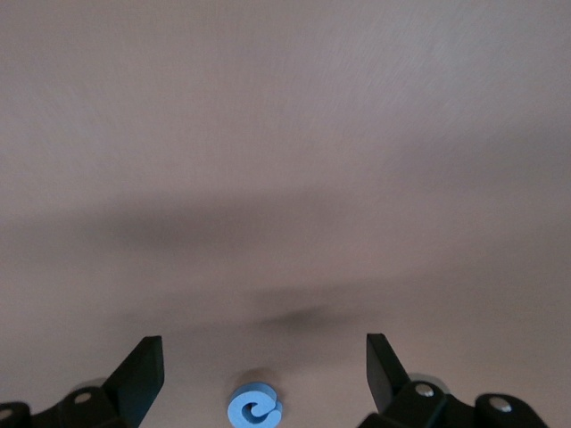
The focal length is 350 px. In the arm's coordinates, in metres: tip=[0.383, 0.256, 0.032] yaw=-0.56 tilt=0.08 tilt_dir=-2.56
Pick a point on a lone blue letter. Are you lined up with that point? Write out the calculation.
Lone blue letter: at (255, 410)
Where the gripper would land: (270, 306)
Offset right in the image ≈ -0.009 m
Offset up in the image ≈ -0.065 m
Image right, in the arm's axes = (cos(yaw), sin(yaw)) = (cos(-0.56), sin(-0.56)) = (0.847, -0.531)
Image up, in the arm's axes = (-sin(yaw), cos(yaw)) = (0.531, 0.847)
Move = offset right × image right + offset up × image up = -0.009 × (0.847, -0.531) + (-0.065) × (0.531, 0.847) = (-0.042, -0.050) m
Target = tip + move = (0.383, 0.256) + (-0.042, -0.050) = (0.341, 0.206) m
Length of the move = √((-0.042)² + (-0.050)²) = 0.065 m
Lined up (within 0.02 m)? 0.065 ≥ 0.02, so no
